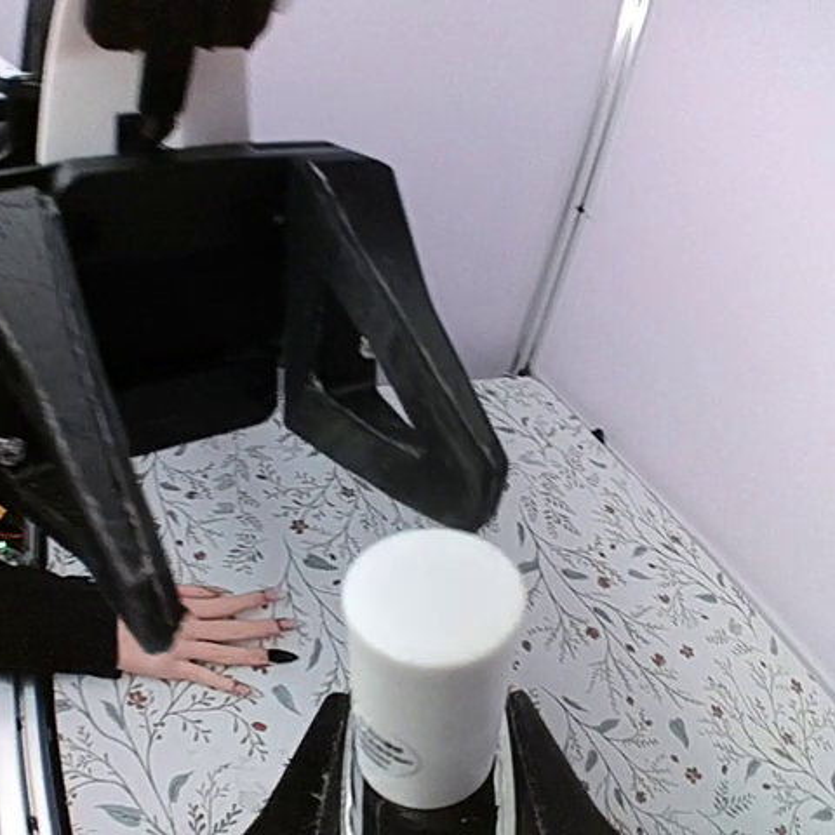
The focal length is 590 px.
Do you know how far the fingertips are from the white cylindrical cap at (435, 599)?
Around 0.061 meters.
